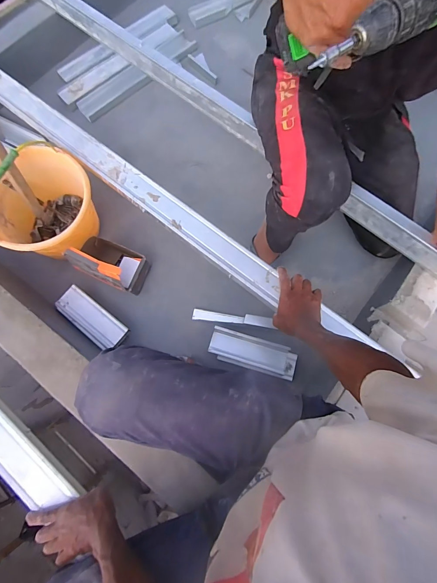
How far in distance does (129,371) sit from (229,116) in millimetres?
749

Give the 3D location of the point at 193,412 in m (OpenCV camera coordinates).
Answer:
(-0.034, 0.165, 0.421)

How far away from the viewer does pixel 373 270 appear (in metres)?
0.946

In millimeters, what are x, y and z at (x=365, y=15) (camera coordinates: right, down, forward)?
(129, -243, 274)

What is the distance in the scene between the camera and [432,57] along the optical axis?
501mm

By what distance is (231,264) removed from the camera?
74.6 cm

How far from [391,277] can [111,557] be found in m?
0.938

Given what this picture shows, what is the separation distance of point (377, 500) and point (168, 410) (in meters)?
0.274

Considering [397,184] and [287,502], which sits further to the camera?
[397,184]

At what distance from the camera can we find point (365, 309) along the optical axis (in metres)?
0.887

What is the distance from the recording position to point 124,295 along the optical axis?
3.072ft

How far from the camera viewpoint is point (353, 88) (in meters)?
0.586

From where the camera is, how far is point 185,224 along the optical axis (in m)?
0.776

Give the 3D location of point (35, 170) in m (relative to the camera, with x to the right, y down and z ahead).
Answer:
(-0.525, -0.348, 0.885)

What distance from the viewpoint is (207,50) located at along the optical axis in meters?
1.134

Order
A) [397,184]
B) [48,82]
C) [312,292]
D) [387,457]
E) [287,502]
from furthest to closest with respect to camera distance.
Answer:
[48,82] > [397,184] > [312,292] > [287,502] > [387,457]

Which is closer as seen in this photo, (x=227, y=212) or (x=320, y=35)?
(x=320, y=35)

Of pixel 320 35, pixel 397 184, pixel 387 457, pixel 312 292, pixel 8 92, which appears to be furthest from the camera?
pixel 8 92

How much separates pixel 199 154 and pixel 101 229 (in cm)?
41.3

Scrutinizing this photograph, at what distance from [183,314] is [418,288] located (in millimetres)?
641

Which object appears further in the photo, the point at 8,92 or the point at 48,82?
the point at 48,82

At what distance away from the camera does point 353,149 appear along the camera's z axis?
2.382ft

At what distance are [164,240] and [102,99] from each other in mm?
587
